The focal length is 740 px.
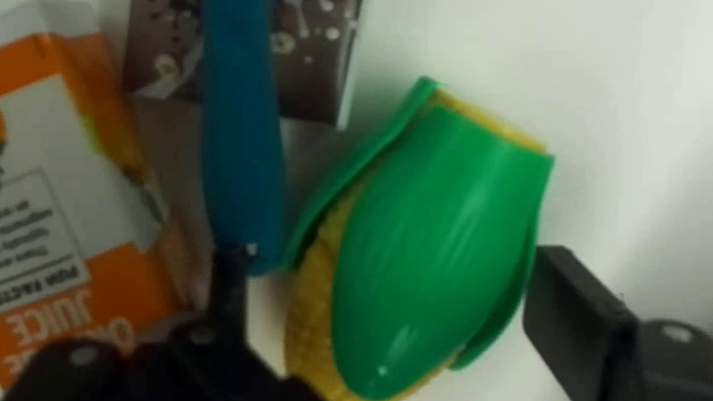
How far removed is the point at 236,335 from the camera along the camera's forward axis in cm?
12.2

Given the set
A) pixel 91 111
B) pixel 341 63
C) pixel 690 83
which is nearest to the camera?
pixel 91 111

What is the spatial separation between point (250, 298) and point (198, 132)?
0.044 meters

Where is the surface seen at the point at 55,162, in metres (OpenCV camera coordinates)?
(-0.051, -0.006, 0.122)

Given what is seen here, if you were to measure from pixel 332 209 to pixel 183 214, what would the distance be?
0.043 meters

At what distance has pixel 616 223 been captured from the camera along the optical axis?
18.7cm

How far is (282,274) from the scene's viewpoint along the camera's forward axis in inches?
7.10

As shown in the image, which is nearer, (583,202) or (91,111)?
(91,111)

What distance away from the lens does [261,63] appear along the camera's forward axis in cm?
13.2

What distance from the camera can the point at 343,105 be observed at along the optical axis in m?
0.149

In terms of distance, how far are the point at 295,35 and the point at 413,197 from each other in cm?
4.0

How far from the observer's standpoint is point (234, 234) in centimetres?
14.2

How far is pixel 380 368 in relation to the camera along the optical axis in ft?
0.442

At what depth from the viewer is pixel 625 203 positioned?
7.32 inches

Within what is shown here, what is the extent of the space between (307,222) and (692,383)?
6.8cm

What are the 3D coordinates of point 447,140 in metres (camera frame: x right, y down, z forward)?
(0.015, -0.011, 0.134)

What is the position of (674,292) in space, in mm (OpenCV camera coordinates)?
(75, 22, 193)

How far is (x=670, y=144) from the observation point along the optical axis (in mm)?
183

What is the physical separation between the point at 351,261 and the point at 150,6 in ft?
0.205

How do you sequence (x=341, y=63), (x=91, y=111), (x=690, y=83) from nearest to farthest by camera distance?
(x=91, y=111), (x=341, y=63), (x=690, y=83)

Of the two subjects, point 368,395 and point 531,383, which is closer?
point 368,395

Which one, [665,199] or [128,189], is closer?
[128,189]

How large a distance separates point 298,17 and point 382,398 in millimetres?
74
